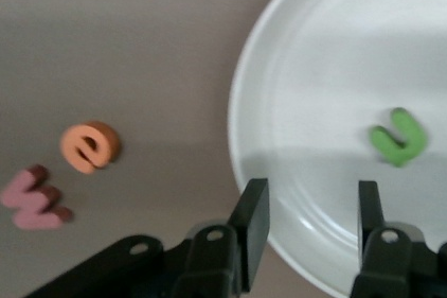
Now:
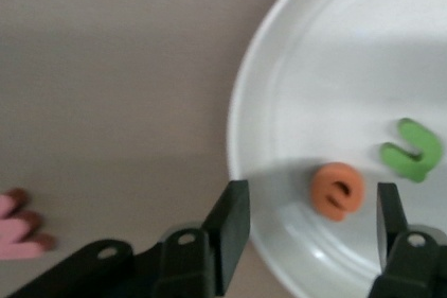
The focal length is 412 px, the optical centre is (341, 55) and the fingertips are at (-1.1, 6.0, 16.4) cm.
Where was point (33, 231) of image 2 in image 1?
[52, 204]
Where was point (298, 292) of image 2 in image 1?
[291, 261]
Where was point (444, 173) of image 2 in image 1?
[428, 158]
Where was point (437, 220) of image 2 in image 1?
[420, 202]
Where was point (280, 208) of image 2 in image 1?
[277, 187]
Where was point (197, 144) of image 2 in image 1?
[201, 128]
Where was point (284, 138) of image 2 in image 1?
[281, 123]
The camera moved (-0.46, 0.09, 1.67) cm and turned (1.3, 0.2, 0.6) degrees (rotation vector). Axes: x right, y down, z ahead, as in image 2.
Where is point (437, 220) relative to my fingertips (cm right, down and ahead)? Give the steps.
Match in image 1: (420, 202)
Lens distortion: small, but the shift is too small to rely on once the turn is undone
Depth by eye: about 20.0 cm
Right of the camera = (x - centre x) * depth / focal length = (437 - 341) * 20.0 / 412 = 4.7 cm
Down from the camera = (y - centre y) * depth / focal length = (220 - 55) * 20.0 / 412 = 8.0 cm
Offset = (right, down, depth) - fingertips = (4.7, 8.0, 20.0) - (-1.1, 6.0, 16.4) = (5.8, 2.0, 3.6) cm
Between the fingers? no
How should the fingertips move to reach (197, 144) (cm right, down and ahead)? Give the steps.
Match in image 1: (201, 128)
Lens distortion: small
Without the rotation = (201, 128) rotated by (-1.3, -0.2, -0.6) degrees = (200, 139)
Shift in y = 139 - 144 = -5 px, too small to triangulate
Depth by eye: about 20.0 cm
Right of the camera = (x - centre x) * depth / focal length = (197 - 341) * 20.0 / 412 = -7.0 cm
Down from the camera = (y - centre y) * depth / focal length = (144 - 55) * 20.0 / 412 = 4.3 cm
Offset = (right, down, depth) - fingertips = (-7.0, 4.3, 20.0) - (-1.1, 6.0, 16.4) = (-5.9, -1.7, 3.6) cm
Between the fingers? no
